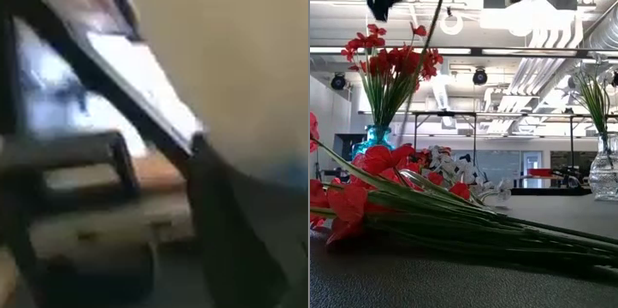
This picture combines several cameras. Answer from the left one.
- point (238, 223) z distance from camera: 14.6 centimetres
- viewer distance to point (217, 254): 15.5 centimetres
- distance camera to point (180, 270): 55.0 centimetres
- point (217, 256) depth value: 15.5 centimetres
